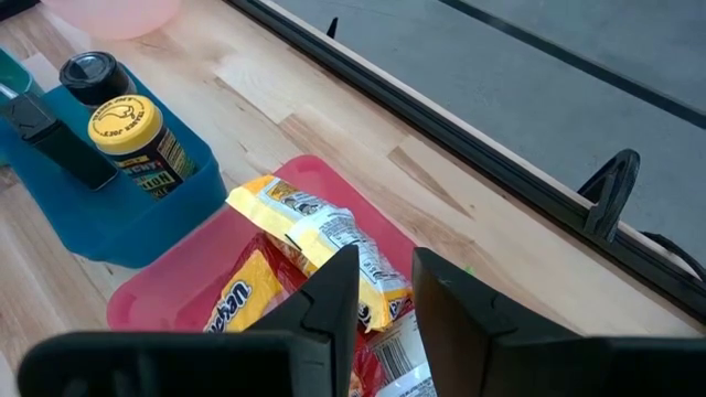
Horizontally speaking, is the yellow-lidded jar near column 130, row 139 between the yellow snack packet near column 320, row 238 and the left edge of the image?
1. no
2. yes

2.

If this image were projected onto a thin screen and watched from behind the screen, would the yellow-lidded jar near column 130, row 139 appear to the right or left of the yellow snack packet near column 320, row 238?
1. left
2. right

2.

